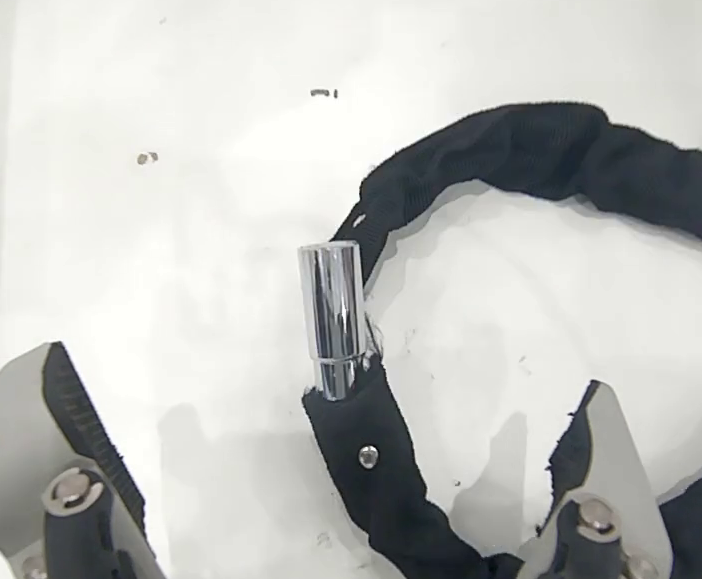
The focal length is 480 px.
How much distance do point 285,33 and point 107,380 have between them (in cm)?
16.9

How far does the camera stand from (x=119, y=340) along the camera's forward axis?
179 mm

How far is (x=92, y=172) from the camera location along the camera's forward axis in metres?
0.208

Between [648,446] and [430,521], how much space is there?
0.261 ft

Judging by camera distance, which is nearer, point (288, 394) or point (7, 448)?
point (7, 448)

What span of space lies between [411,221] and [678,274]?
3.92 inches

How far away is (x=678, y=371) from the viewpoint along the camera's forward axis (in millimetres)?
163

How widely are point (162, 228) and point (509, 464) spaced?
0.159 metres

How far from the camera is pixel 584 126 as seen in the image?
173 millimetres

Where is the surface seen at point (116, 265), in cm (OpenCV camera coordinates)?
(-9.4, -1.0, 19.1)

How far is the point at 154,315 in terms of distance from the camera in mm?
182

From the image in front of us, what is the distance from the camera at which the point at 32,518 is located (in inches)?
3.07

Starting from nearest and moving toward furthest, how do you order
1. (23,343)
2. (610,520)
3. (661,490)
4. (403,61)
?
(610,520) < (661,490) < (23,343) < (403,61)

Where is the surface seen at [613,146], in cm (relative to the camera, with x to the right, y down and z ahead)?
(9.2, -5.0, 17.6)

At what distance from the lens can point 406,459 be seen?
144mm

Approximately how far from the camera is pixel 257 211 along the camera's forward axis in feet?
0.643

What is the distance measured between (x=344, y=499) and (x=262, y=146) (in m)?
0.144

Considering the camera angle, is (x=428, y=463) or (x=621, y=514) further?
(x=428, y=463)

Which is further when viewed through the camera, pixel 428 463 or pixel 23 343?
pixel 23 343

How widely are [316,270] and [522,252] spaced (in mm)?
85

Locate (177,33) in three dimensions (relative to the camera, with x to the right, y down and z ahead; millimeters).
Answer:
(-80, -118, 234)

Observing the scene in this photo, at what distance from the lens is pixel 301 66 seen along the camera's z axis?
0.222 m

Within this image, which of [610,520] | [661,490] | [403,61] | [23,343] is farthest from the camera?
[403,61]
